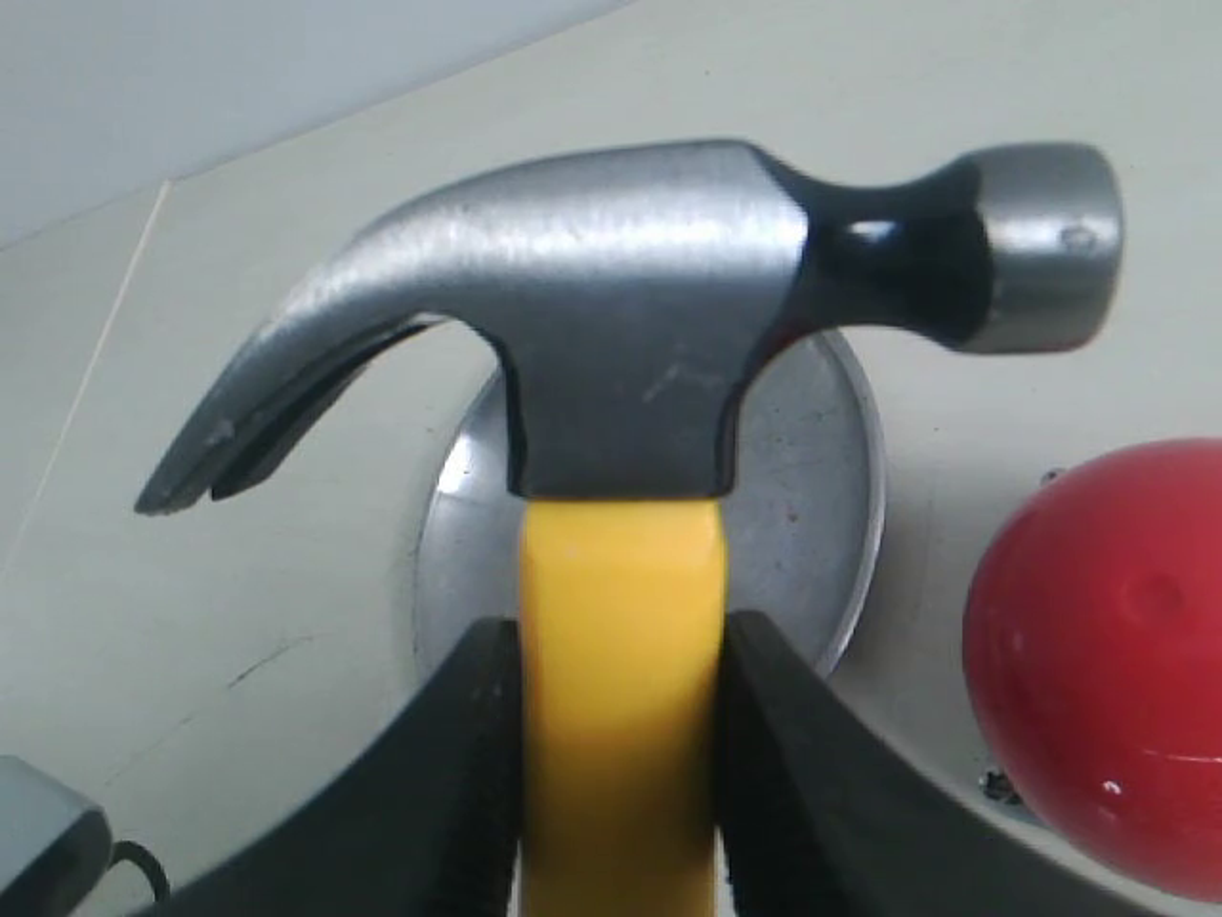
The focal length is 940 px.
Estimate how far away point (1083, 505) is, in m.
0.188
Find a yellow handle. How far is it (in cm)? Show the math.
Position in the image: (621, 577)
Opposite edges: (526, 708), (711, 708)
Apparent size = 711 - 526 = 185 px
Actual size ~ 1.9 cm
Distance = focal length * actual size / apparent size = 940 * 1.9 / 185 = 9.7 cm
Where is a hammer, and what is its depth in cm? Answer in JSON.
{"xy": [634, 281], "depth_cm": 8.6}
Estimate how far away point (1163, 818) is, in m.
0.172
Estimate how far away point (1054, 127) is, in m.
0.302
